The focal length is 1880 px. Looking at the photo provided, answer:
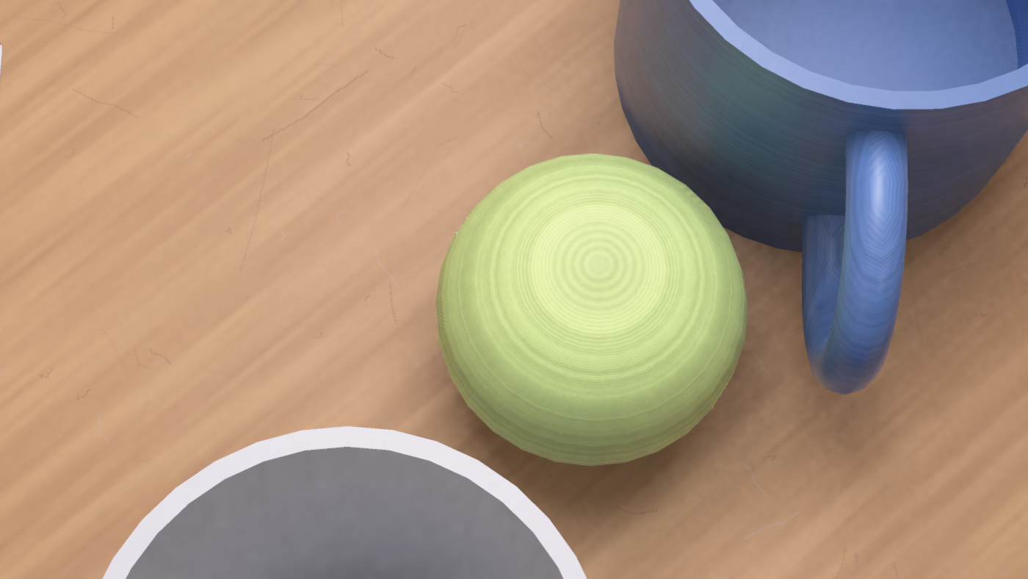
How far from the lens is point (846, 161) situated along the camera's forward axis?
11.88 inches

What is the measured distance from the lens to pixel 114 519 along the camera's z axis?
347 mm

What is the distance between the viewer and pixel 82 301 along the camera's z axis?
35.9 centimetres

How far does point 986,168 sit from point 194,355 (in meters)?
0.150

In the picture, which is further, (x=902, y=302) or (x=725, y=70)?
(x=902, y=302)

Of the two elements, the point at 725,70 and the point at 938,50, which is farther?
the point at 938,50

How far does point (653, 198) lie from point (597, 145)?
2.24 inches

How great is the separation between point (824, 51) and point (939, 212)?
41 mm

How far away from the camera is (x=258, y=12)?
14.79 inches

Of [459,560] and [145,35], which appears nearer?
[459,560]

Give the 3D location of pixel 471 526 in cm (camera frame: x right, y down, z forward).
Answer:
(-0.7, 3.6, 28.9)

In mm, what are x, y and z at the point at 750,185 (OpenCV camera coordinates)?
(43, -19, 338)

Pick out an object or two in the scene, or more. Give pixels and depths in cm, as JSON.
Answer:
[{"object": "mug", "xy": [813, 126], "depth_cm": 30.4}]

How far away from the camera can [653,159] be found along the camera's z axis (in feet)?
1.194

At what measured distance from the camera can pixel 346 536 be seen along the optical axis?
310 millimetres

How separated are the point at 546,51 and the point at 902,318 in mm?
87

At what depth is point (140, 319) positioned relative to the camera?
35.8 cm

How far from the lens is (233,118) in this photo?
0.369 metres
